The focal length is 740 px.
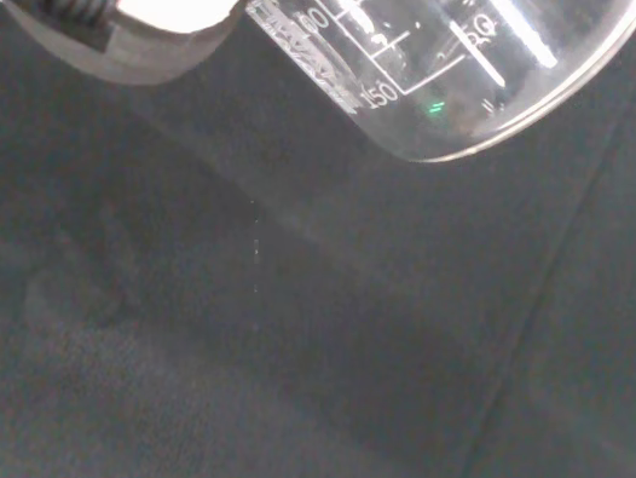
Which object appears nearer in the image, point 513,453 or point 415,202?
point 415,202

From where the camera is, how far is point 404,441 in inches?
13.63

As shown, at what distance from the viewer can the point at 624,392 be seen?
0.428m

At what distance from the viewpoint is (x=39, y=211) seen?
0.254 metres

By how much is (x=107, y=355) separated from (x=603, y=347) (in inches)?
10.91

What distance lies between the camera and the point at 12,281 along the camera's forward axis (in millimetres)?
251

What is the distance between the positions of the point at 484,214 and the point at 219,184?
0.142 m

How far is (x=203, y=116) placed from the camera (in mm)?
283

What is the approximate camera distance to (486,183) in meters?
0.363

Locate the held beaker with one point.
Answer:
[462,44]

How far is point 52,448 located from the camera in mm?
261

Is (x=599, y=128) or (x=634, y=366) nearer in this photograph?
(x=599, y=128)

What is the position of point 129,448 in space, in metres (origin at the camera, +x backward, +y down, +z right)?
(-0.276, 0.078, -0.070)

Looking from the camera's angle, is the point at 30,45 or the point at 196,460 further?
the point at 196,460

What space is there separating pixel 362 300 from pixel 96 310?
11.8cm

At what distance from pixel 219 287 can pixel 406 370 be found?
0.343 ft

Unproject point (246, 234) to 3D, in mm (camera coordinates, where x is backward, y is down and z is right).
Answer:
(-296, -2, -29)

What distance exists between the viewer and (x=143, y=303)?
275 mm
